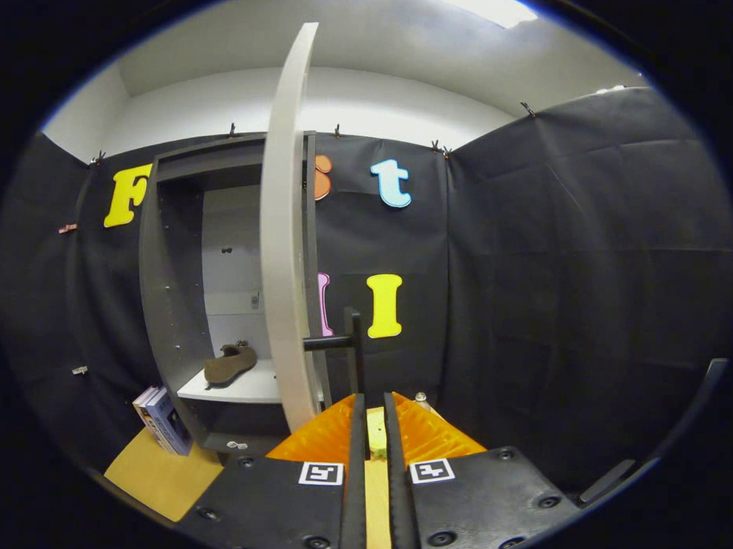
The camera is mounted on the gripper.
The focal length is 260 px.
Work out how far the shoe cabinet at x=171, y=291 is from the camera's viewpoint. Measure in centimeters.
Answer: 49.5 centimeters.
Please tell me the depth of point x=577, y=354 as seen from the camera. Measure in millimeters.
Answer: 608 millimeters.
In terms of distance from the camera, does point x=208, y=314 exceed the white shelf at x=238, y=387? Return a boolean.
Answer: True
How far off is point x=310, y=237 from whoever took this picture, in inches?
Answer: 17.8 inches.
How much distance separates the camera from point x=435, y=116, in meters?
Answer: 1.376 meters.
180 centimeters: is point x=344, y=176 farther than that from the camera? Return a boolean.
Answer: False
